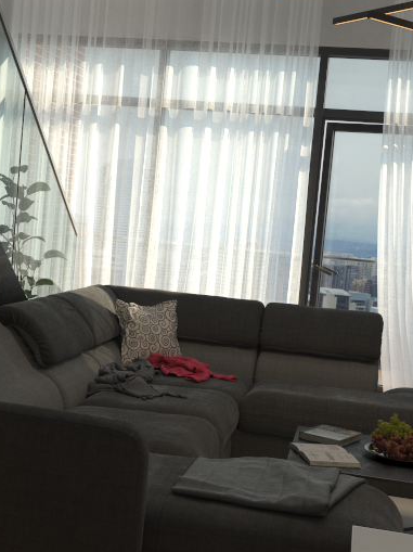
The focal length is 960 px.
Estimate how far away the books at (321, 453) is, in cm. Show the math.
Edges: (291, 443), (360, 467)
Physical size ≈ 28.0 cm
Apparent size = √((360 - 291)² + (467 - 443)²) = 73 px
Depth = focal length × physical size / apparent size = 960 × 28.0 / 73 = 368.2 cm
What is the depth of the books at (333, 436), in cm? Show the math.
Edges: (299, 430), (359, 438)
Physical size ≈ 25.4 cm
Apparent size = √((359 - 299)² + (438 - 430)²) = 61 px
Depth = focal length × physical size / apparent size = 960 × 25.4 / 61 = 399.7 cm
